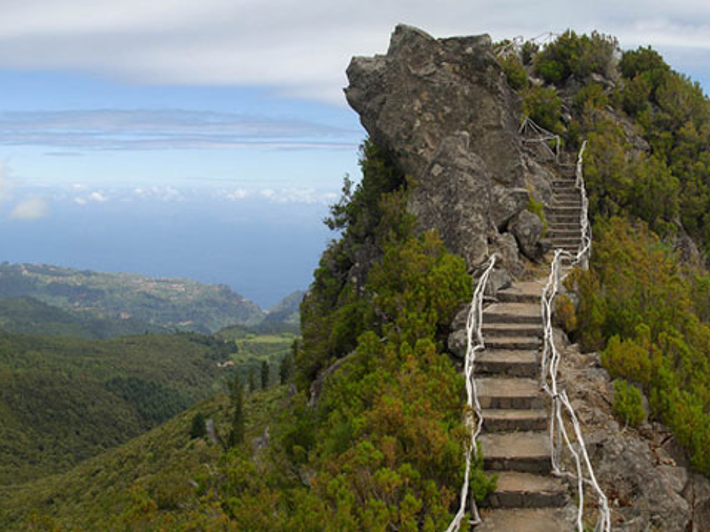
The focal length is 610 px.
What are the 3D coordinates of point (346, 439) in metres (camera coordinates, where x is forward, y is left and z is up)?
(6.59, 0.09, -1.88)

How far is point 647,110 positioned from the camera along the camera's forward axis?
2208 cm

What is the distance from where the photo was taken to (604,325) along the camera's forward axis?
8.95m

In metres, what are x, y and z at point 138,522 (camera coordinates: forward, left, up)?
(7.11, 2.56, -3.03)

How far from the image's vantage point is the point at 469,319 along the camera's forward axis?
8.40m

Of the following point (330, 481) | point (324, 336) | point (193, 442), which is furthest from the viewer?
point (193, 442)

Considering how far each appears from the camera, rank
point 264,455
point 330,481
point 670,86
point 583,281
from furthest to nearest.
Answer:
point 670,86 > point 583,281 > point 264,455 > point 330,481

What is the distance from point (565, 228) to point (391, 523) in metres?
12.7

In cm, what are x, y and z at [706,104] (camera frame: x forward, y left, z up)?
(2219, -1260, 581)

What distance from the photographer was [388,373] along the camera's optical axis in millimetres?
7335

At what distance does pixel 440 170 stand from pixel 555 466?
23.8ft

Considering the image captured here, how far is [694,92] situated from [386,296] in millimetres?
18848

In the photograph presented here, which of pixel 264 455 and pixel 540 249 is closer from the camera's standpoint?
pixel 264 455

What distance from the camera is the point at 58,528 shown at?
27.5 ft

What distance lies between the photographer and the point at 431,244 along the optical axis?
10347 millimetres

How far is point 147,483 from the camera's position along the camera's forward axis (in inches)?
1188

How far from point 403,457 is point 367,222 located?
32.2 feet

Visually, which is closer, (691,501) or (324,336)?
(691,501)

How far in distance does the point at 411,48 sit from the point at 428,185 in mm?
5028

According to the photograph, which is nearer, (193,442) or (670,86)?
(670,86)

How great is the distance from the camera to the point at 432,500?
5.16 metres

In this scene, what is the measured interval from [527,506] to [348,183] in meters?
12.7

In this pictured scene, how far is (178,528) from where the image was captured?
20.0 feet
